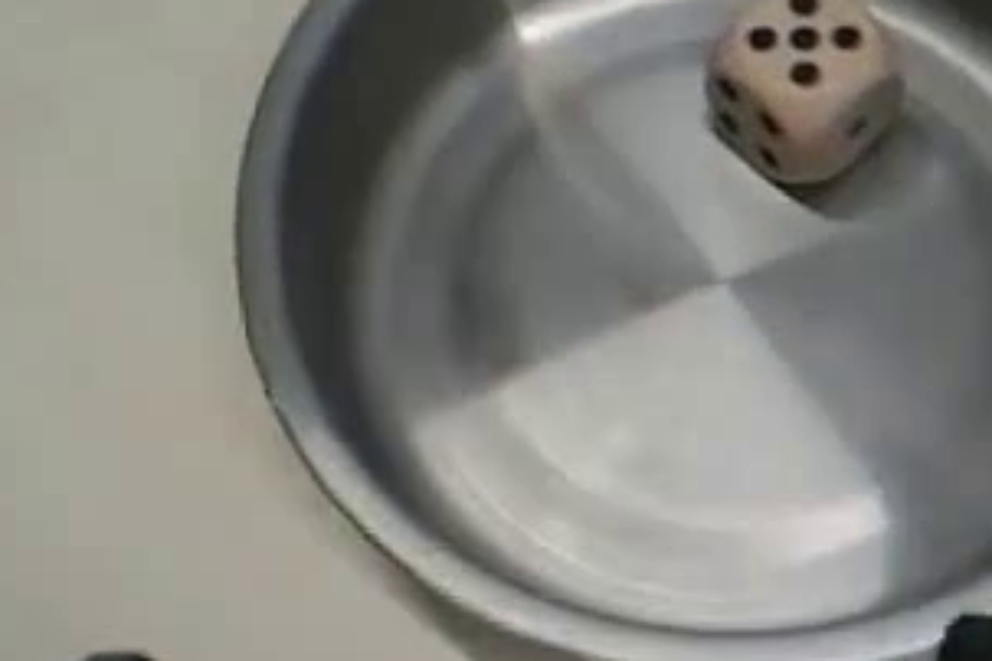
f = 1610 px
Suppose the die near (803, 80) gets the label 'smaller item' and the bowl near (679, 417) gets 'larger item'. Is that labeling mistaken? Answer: No.
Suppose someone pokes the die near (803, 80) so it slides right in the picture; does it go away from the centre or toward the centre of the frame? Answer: Away from the centre.
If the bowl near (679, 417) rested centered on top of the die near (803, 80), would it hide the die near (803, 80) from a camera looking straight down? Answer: Yes.
